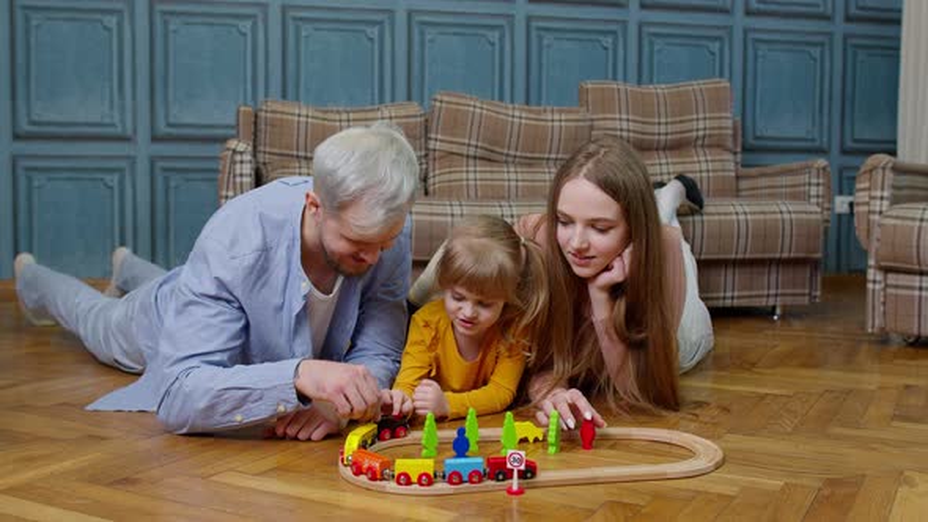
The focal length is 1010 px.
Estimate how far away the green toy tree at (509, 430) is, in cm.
164.3
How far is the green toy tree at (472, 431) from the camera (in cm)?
170.3
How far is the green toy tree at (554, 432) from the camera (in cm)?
175.4
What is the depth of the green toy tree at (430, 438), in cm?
164.1
